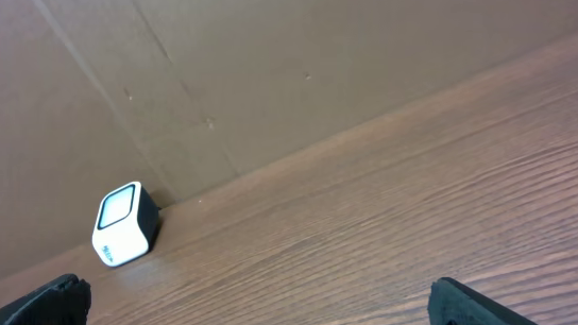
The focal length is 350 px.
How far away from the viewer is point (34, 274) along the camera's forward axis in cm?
70.8

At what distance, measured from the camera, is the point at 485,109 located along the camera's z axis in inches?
19.18

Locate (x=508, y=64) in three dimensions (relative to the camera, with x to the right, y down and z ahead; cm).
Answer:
(34.8, -15.6, 57.1)

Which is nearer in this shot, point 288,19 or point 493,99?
point 493,99

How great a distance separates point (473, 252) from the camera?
30.2 cm

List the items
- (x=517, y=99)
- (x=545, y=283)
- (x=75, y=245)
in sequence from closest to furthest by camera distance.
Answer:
(x=545, y=283) → (x=517, y=99) → (x=75, y=245)

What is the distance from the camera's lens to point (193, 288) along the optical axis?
424 millimetres

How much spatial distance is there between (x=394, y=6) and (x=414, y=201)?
320 millimetres

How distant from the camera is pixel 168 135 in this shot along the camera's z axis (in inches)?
24.83

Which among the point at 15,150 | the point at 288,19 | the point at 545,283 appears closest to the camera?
the point at 545,283

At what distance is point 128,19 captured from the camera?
1.768 ft

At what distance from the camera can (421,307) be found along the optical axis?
278mm

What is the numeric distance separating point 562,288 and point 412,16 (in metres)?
0.43

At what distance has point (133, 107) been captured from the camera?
0.60 meters

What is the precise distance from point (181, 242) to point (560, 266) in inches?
18.32

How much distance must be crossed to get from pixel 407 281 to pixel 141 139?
52.5 cm

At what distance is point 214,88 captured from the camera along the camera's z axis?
1.945 ft

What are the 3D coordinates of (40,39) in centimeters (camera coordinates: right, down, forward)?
(-41.7, -20.7, 55.0)

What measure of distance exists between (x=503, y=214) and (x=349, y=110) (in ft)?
1.09

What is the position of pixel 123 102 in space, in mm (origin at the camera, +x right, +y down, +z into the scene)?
(-298, -108, 601)

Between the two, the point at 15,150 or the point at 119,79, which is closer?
the point at 119,79

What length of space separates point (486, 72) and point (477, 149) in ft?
0.75

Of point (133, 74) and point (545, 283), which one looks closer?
point (545, 283)
